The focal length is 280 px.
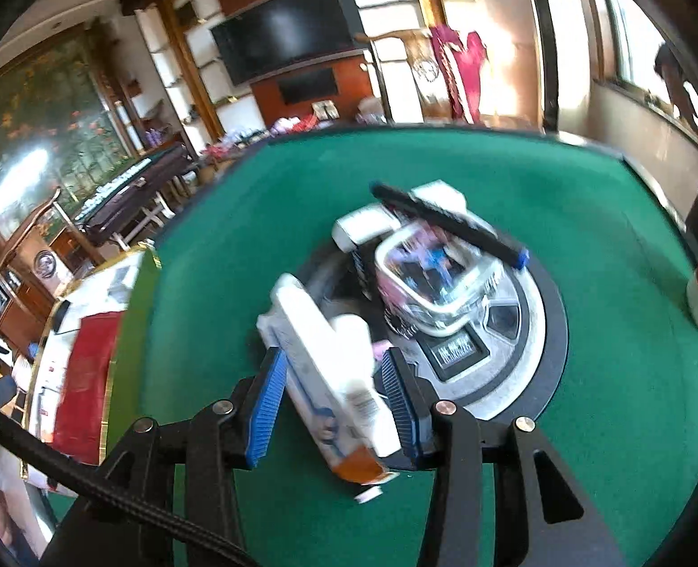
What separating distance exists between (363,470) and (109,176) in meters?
3.29

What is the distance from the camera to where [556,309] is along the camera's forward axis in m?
0.17

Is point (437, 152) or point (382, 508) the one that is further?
point (437, 152)

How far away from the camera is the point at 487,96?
52.61 inches

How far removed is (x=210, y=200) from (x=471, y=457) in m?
0.50

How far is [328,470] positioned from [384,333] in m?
0.10

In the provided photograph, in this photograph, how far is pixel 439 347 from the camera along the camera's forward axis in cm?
17.1

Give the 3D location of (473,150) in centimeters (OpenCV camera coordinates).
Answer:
(19.4, -20.3, 35.9)

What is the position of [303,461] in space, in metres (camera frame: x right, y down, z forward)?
(-0.026, 0.107, 0.139)

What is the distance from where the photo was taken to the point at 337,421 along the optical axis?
12.2 cm

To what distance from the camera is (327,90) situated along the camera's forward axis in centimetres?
177.6

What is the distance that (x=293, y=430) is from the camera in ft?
0.51

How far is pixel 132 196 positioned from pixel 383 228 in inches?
63.59

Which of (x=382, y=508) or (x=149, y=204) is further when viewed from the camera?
(x=149, y=204)

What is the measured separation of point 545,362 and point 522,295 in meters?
0.06

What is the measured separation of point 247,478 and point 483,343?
0.580ft

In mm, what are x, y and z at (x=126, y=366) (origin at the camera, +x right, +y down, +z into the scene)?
(-202, 76, 183)

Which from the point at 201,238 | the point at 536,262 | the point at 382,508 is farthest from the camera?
the point at 201,238

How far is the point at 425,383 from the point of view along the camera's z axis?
8.8 cm

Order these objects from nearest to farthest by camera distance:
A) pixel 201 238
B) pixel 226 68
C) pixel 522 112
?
pixel 201 238 < pixel 522 112 < pixel 226 68

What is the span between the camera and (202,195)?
1.485ft

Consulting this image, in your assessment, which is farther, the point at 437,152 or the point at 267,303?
the point at 437,152

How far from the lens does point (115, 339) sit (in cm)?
18.1
